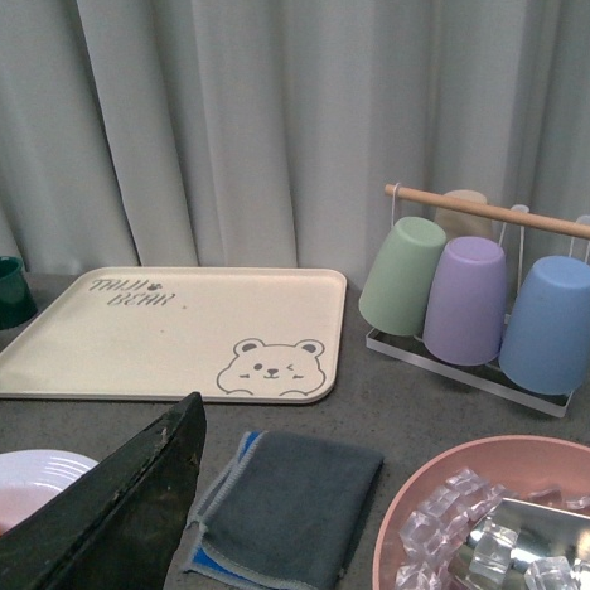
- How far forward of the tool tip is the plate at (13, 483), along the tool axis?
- about 19.2 cm
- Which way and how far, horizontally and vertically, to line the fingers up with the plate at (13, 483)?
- left: 28.6 cm, down: 26.2 cm
